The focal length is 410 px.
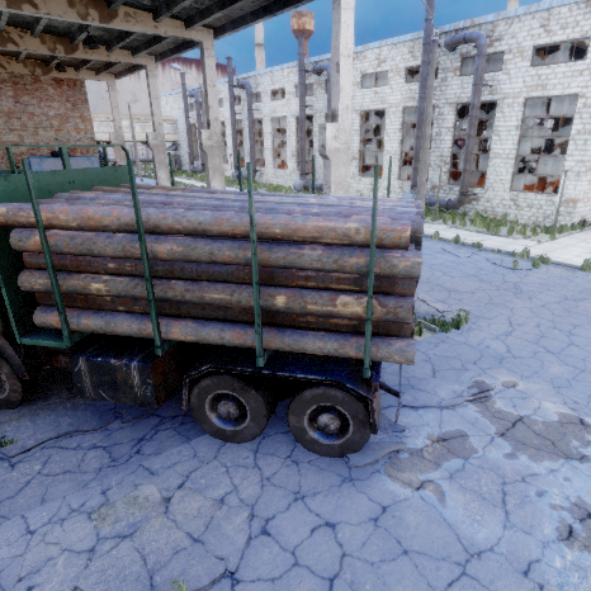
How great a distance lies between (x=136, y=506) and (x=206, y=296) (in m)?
2.89

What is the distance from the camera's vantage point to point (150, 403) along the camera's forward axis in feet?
20.7

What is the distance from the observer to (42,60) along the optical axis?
2204 cm

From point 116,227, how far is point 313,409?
3.70 metres

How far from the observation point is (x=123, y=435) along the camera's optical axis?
22.3ft

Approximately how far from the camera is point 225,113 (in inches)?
2006

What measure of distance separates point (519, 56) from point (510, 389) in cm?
2267

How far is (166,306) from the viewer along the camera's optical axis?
5836 mm

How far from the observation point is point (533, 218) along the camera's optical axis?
915 inches

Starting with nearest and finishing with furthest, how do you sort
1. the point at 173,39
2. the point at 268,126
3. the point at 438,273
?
the point at 438,273, the point at 173,39, the point at 268,126

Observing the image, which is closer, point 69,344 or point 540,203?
point 69,344

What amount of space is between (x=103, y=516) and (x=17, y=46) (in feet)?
59.1

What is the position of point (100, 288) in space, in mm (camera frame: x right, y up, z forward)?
(-2637, 87, 5777)

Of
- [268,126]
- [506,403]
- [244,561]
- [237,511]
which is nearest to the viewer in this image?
[244,561]

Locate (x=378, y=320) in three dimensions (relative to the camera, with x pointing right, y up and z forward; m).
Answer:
(1.03, -0.31, 4.90)

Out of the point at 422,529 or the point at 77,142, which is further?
the point at 77,142

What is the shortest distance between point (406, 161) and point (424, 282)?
37.6 metres

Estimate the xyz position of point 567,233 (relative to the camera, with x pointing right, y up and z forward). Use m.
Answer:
(14.32, 3.21, 20.34)

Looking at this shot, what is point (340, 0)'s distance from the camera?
8.69 m

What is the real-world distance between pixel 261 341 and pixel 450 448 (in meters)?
3.50

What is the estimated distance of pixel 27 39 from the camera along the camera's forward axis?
16211 mm

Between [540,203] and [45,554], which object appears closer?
[45,554]

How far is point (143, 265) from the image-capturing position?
5.36 meters
